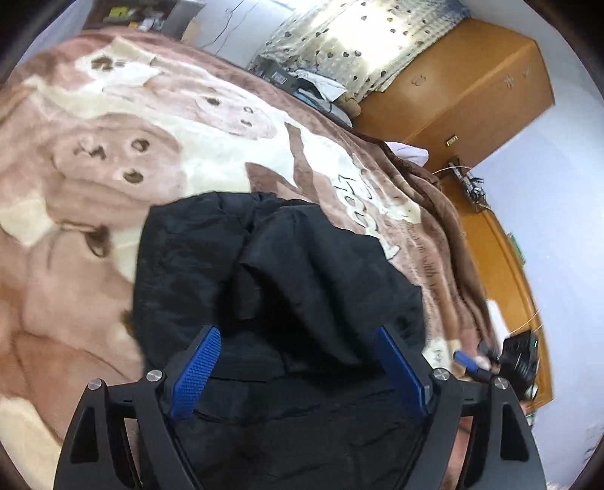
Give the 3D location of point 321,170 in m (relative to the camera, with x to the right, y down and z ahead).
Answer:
(0.059, -0.255, 0.606)

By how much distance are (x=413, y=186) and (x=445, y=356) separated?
2.377 feet

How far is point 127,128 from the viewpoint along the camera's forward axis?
0.262m

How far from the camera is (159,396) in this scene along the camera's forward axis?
0.061 metres

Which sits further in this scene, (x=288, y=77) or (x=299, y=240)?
(x=288, y=77)

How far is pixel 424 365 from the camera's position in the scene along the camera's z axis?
3.19 inches

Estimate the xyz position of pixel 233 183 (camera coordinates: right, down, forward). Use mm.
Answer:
(-112, -132, 365)

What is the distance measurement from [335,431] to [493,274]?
1.165 meters

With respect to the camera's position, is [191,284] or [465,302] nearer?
[191,284]

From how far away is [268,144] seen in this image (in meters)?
0.510

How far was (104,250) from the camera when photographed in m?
0.190

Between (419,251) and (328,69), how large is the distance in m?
1.525

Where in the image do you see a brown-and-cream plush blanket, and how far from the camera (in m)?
(113, 158), 0.226 m

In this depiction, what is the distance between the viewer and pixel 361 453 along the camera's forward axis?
235 mm

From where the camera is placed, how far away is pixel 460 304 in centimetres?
66.6

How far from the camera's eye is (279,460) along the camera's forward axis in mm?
175

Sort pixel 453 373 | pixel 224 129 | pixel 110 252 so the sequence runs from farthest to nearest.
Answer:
pixel 453 373 → pixel 224 129 → pixel 110 252

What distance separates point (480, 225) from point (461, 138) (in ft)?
1.759
